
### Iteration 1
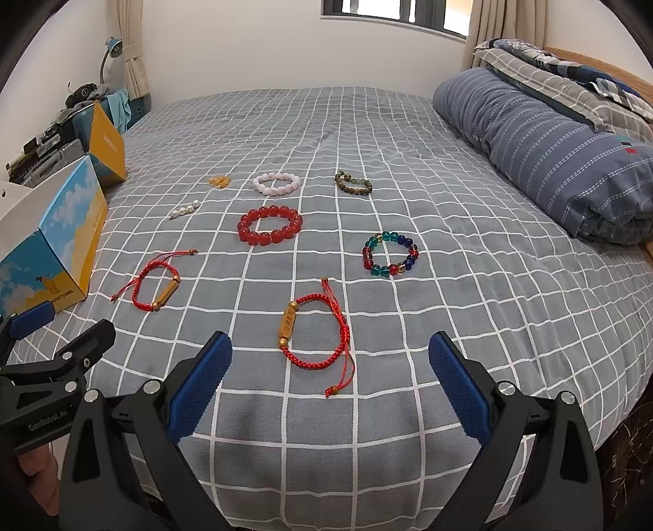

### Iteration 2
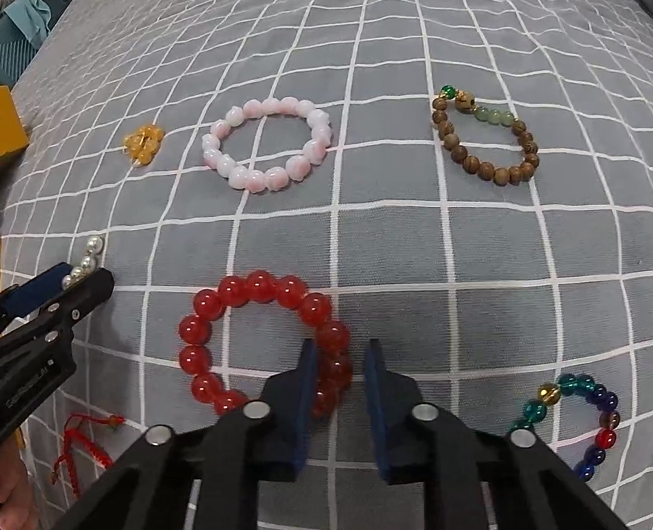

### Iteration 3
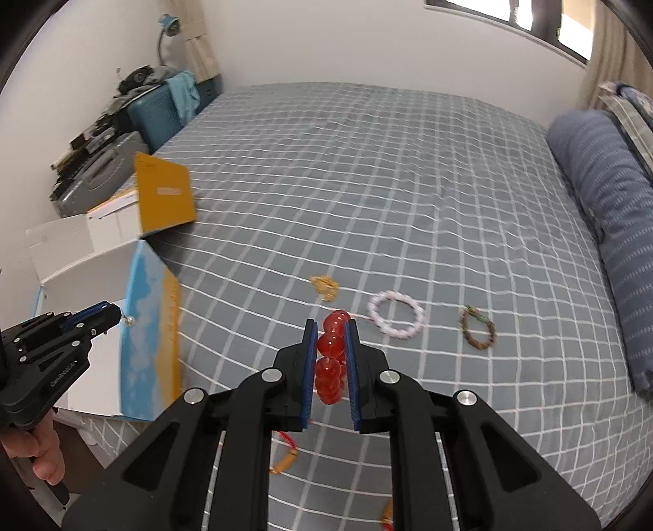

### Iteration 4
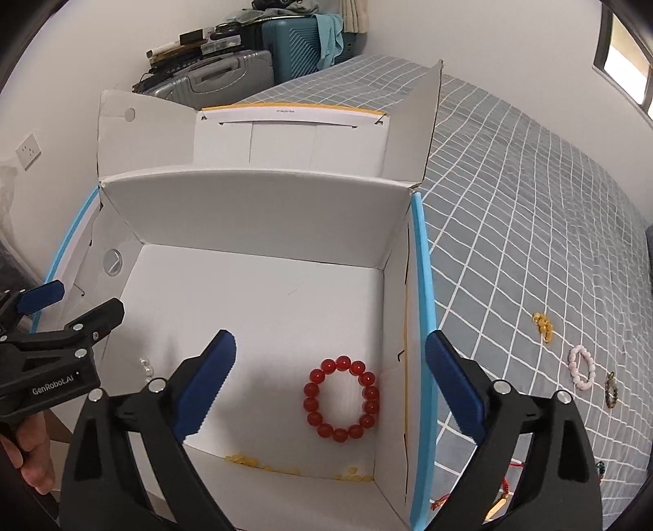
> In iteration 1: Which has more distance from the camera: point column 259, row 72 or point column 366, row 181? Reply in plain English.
Looks like point column 259, row 72.
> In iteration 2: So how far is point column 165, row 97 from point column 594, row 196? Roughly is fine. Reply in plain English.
My estimate is 31 cm.
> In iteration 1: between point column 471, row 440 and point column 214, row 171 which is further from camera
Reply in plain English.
Point column 214, row 171 is further away.
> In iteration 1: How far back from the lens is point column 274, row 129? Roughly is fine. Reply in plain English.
Depth: 64 cm.
